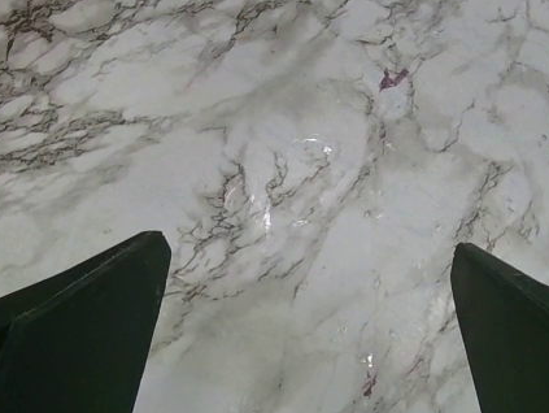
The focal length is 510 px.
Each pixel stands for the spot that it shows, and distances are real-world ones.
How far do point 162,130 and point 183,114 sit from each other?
0.017 metres

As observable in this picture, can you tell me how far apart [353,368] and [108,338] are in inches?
7.88

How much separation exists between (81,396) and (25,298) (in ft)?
0.082

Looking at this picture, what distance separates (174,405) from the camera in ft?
0.912

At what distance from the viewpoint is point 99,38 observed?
13.09 inches

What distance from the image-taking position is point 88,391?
0.375 feet

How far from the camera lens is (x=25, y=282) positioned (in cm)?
28.6

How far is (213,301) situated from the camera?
295 mm

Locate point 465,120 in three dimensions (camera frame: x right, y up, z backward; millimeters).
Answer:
(136, 62, -351)

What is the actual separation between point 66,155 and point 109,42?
0.081 metres

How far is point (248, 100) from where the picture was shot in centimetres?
33.4

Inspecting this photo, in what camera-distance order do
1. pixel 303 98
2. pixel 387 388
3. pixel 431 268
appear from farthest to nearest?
pixel 303 98
pixel 431 268
pixel 387 388

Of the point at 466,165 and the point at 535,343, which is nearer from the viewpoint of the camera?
the point at 535,343

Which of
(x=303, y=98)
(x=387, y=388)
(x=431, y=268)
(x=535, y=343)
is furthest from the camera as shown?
(x=303, y=98)

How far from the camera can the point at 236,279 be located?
0.985ft

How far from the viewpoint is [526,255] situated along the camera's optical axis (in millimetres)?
327

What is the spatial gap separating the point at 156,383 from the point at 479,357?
20.5cm

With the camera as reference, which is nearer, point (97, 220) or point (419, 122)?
point (97, 220)

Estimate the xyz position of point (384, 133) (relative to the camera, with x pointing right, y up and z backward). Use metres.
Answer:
(0.075, 0.050, -0.339)

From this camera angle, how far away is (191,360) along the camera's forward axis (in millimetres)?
285

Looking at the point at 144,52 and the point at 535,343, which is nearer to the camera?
the point at 535,343

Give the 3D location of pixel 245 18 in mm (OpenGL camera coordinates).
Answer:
(-19, 130, -351)

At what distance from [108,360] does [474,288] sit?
0.291ft
